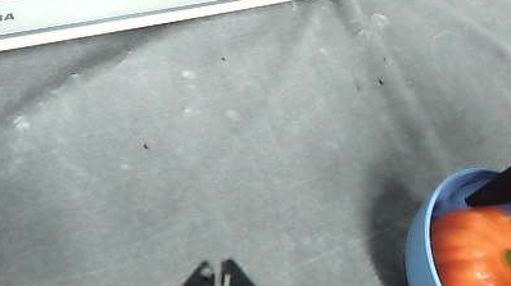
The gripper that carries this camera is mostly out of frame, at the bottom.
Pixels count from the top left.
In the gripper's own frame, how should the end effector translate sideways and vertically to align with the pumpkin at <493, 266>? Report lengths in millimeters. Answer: The gripper should go 168 mm to the right and 129 mm down.
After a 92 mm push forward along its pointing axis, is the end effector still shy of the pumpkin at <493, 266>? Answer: yes
